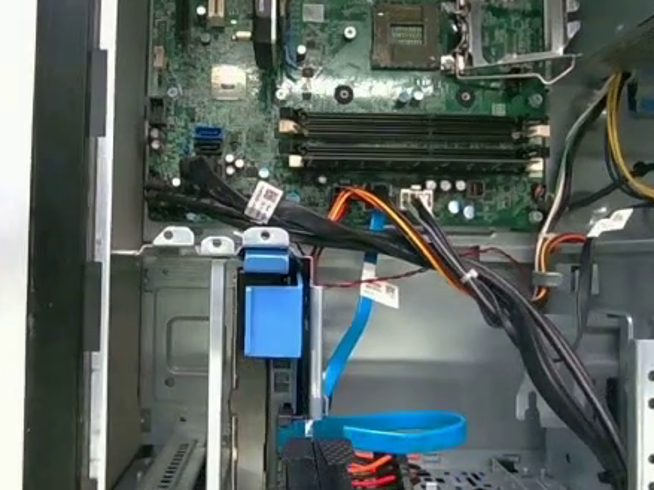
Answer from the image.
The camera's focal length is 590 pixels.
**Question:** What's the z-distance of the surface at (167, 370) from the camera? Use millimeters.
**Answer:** 365

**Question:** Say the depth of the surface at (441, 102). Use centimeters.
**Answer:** 37.0

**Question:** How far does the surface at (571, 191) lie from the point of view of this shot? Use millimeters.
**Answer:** 384

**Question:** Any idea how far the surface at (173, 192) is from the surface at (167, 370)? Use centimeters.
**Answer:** 12.0

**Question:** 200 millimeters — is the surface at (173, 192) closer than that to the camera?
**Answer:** no

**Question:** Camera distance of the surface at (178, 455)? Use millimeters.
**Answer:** 329

